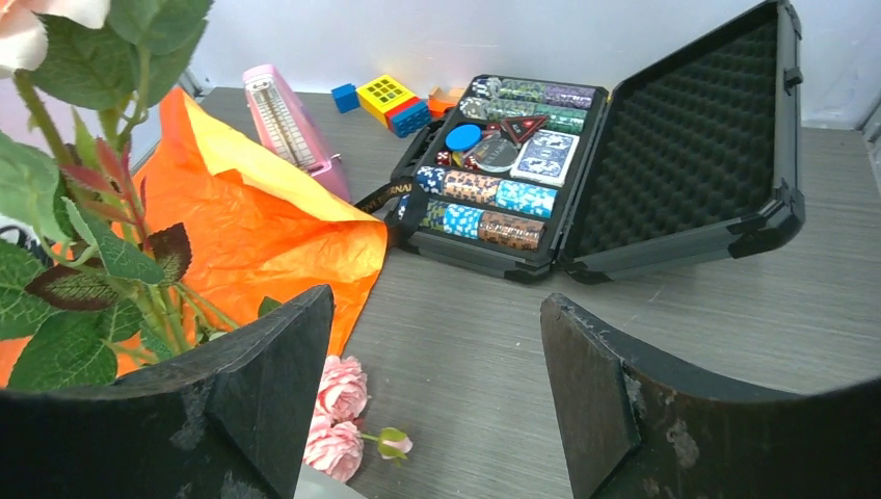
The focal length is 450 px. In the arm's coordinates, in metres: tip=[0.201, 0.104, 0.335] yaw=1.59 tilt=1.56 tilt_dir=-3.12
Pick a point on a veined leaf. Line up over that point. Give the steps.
Veined leaf: at (26, 311)
Going straight down, the gripper lands at: (499, 494)
Error right in the picture ~ -0.120 m
Error up in the picture ~ -0.011 m (as if seen from straight overhead; perspective puts the point's pixel above the landing spot)
Picture right, in the arm's axes = (cos(yaw), sin(yaw)) = (cos(1.59), sin(1.59)) = (-0.019, 1.000)
Picture up, in the arm's axes = (-sin(yaw), cos(yaw)) = (-1.000, -0.019)
Move = error right * picture right + error up * picture up = -0.120 * (-0.019, 1.000) + (-0.011) * (-1.000, -0.019) = (0.013, -0.120) m
New position = tip + move = (0.201, 0.104) + (0.013, -0.120) = (0.214, -0.016) m
Length of the move = sqrt(0.013**2 + (-0.120)**2) = 0.121 m
Lined up before the move (within 0.02 m)? 0.121 >= 0.02, so no
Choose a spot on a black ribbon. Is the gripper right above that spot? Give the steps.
Black ribbon: at (402, 226)
Going straight down, the gripper lands at: (499, 494)
Error right in the picture ~ -0.089 m
Error up in the picture ~ 0.273 m
Picture right, in the arm's axes = (cos(yaw), sin(yaw)) = (cos(1.59), sin(1.59)) = (-0.019, 1.000)
Picture up, in the arm's axes = (-sin(yaw), cos(yaw)) = (-1.000, -0.019)
Move = error right * picture right + error up * picture up = -0.089 * (-0.019, 1.000) + 0.273 * (-1.000, -0.019) = (-0.271, -0.094) m
New position = tip + move = (0.201, 0.104) + (-0.271, -0.094) = (-0.070, 0.010) m
Length of the move = sqrt((-0.271)**2 + (-0.094)**2) = 0.287 m
Lined up (within 0.02 m)? 0.287 >= 0.02, so no
